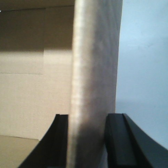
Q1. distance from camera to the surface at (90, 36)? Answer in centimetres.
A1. 8.4

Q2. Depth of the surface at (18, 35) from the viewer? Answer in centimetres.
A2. 35.6

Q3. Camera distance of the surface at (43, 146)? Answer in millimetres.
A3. 84

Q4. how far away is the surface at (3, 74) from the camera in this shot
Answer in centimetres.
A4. 35.9

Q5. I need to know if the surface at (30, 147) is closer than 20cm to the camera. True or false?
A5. false

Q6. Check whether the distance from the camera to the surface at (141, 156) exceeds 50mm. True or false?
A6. true

